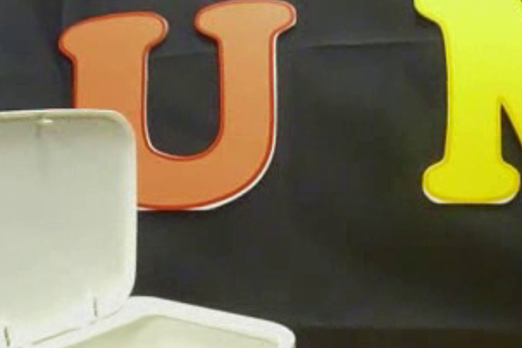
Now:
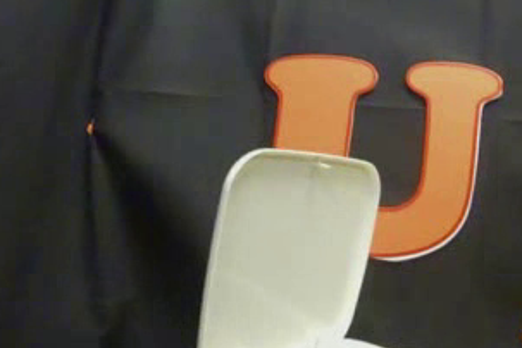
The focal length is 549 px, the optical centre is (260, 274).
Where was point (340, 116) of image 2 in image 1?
[134, 72]
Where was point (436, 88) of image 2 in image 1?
[227, 28]
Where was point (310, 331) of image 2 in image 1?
[89, 294]
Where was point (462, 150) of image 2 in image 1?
[260, 86]
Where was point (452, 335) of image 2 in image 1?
[283, 279]
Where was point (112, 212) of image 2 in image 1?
out of view
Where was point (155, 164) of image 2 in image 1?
out of view
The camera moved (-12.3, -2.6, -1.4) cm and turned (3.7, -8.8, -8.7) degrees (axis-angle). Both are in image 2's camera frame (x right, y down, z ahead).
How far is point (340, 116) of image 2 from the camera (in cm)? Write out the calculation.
Same point in image 1: (134, 72)
Lens distortion: too large to triangulate
Depth ≈ 68.8 cm
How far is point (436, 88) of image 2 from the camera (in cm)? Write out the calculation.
Same point in image 1: (227, 28)
Lens distortion: too large to triangulate
Depth ≈ 63.9 cm
